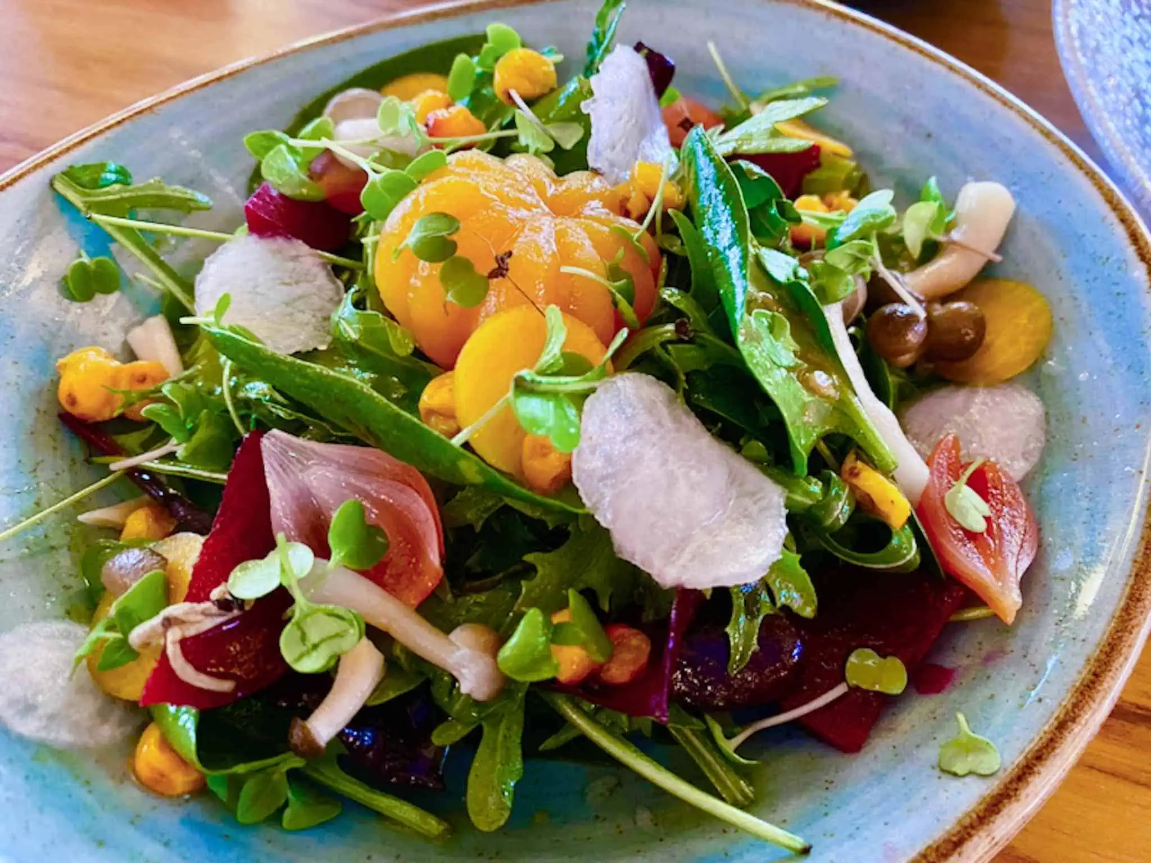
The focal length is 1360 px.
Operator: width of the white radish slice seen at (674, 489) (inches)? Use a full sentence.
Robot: The estimated width of the white radish slice seen at (674, 489) is 1.1 inches.
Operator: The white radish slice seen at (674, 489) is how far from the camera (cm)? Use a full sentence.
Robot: From where the picture was taken, the white radish slice seen at (674, 489) is about 25.0 centimeters away.
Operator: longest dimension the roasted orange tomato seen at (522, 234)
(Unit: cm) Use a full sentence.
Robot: The real-world length of the roasted orange tomato seen at (522, 234) comes to approximately 5.6 centimeters.
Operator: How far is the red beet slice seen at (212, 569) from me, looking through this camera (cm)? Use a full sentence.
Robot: Measured from the camera, the red beet slice seen at (212, 569) is 26.0 centimeters away.
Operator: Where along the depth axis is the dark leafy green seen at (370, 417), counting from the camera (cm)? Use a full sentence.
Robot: The camera sees the dark leafy green seen at (370, 417) at a depth of 25.8 centimeters.
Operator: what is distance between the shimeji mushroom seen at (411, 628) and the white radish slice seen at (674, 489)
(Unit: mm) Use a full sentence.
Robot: distance from the shimeji mushroom seen at (411, 628) to the white radish slice seen at (674, 489) is roughly 57 millimeters
